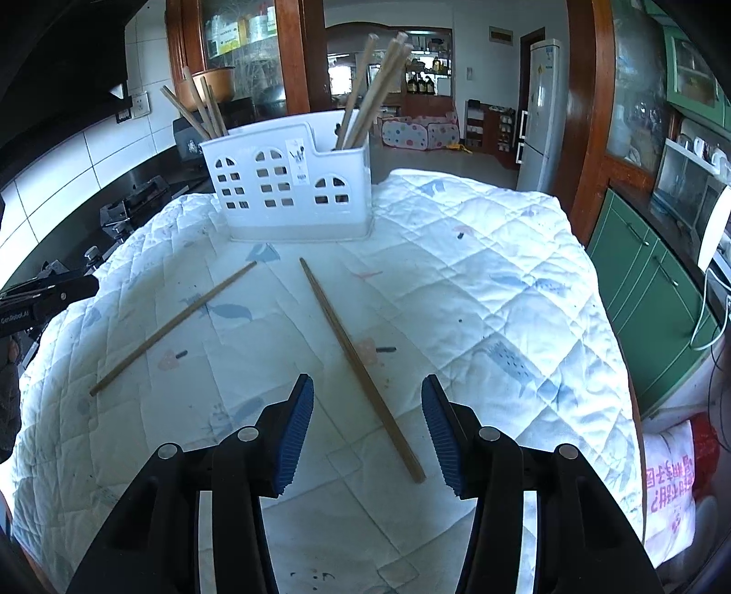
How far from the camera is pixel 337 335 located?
221mm

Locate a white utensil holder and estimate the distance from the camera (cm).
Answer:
[293, 188], 27.6 cm

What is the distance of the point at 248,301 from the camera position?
0.840 ft

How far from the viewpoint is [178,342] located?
22.3cm

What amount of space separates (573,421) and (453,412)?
13.8 centimetres

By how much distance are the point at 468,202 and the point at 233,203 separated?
316mm

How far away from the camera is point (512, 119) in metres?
2.92

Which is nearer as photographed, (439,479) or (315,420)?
(439,479)

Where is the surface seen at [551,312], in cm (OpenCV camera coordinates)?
(17.2, 0.1, 21.8)

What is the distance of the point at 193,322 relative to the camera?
0.24 meters

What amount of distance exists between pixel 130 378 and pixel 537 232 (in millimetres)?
486

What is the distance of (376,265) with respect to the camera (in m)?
0.28

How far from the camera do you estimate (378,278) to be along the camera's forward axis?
26.7cm

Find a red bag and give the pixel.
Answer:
(705,451)

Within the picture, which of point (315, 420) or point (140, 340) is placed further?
point (140, 340)

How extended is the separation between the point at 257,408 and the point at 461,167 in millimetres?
3398

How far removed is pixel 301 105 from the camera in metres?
0.85

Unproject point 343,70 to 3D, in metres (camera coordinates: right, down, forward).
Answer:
(-0.357, -4.189, 3.545)

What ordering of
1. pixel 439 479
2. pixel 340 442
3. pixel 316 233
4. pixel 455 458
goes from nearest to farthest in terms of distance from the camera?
pixel 455 458
pixel 439 479
pixel 340 442
pixel 316 233
